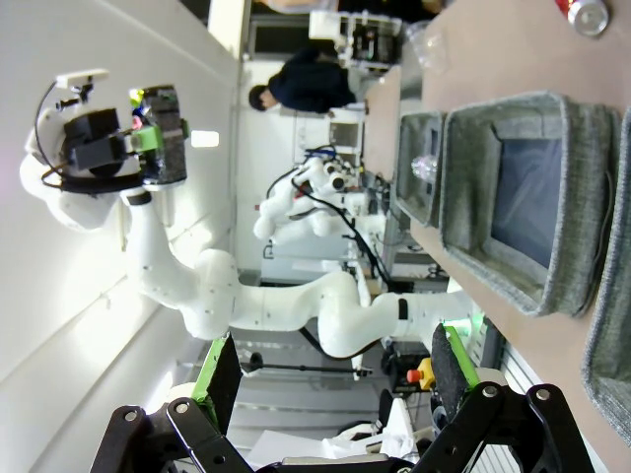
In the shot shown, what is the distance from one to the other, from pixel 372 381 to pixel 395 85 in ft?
10.38

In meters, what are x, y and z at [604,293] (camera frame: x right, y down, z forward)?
(0.208, 0.035, 0.197)

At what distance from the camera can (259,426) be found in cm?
335.2

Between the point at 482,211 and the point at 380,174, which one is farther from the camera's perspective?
the point at 380,174

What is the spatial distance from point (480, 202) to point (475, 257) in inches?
3.86

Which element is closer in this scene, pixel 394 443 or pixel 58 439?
pixel 394 443

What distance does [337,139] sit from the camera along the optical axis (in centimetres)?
513.6

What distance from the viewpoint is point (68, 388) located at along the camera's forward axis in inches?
66.47

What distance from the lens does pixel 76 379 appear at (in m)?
1.77

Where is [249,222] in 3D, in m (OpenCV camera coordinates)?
(-0.972, -0.343, 5.408)

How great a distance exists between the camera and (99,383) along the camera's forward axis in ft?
6.66

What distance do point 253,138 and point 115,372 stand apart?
13.000ft

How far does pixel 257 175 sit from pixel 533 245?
514.4cm

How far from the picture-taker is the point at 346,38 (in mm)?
4272

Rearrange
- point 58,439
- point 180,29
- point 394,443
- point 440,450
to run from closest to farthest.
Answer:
point 440,450 → point 394,443 → point 58,439 → point 180,29

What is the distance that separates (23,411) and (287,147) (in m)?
4.72

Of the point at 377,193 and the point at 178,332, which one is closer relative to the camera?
the point at 377,193

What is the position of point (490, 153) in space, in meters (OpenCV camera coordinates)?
(0.277, -0.144, 0.508)

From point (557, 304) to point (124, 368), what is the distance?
283.8 centimetres

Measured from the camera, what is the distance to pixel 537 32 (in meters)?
0.36

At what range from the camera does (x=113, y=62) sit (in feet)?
6.66

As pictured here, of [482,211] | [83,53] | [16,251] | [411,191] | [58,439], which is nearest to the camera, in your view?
[482,211]

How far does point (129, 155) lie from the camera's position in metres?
0.34
